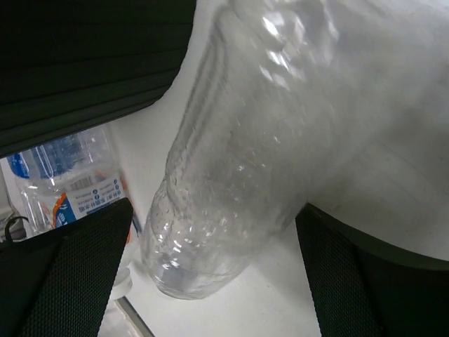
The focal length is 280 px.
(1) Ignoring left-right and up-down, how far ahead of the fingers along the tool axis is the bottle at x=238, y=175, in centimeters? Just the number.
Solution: 1.8
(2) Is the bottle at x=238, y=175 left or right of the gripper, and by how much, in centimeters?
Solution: right: 1.4
